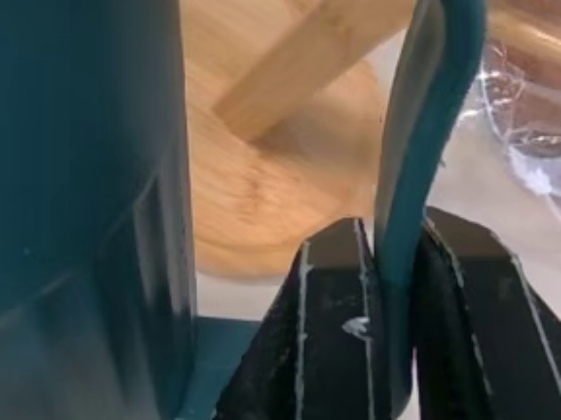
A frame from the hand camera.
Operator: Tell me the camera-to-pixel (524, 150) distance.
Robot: 29.2 centimetres or so.
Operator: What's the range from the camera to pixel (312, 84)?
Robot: It's about 22.8 centimetres away.
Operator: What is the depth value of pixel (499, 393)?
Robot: Around 6.3 centimetres.
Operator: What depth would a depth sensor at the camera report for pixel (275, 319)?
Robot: 7.4 centimetres.
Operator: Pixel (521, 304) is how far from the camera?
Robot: Its depth is about 7.1 centimetres.
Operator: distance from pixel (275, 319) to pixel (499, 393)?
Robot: 2.2 centimetres or so.
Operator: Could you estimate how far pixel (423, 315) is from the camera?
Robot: About 8.0 centimetres from the camera.
